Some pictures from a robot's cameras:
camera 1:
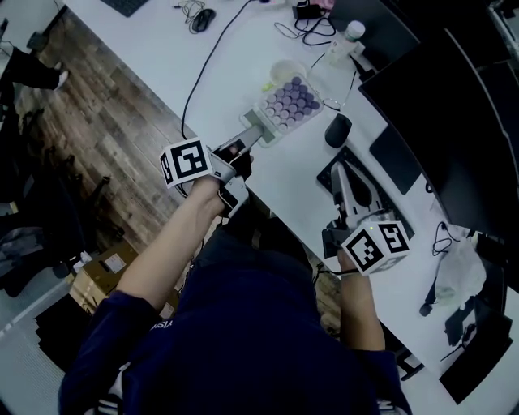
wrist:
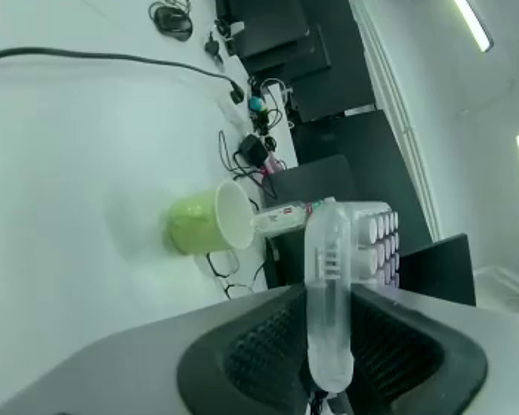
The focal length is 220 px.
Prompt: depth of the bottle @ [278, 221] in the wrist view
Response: It's 459 millimetres away.

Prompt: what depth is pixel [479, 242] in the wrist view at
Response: Roughly 2293 millimetres.

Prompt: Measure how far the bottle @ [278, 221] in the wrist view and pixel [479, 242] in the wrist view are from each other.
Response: About 3681 millimetres, straight-line.

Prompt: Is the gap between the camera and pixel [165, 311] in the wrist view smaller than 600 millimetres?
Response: Yep

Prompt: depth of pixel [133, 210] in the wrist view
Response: Somewhere near 262 millimetres.

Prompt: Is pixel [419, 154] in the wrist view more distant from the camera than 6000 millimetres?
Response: Nope

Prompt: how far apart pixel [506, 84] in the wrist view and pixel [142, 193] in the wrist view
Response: About 3554 millimetres apart.

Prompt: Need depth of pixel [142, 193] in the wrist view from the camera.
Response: The depth is 278 millimetres.

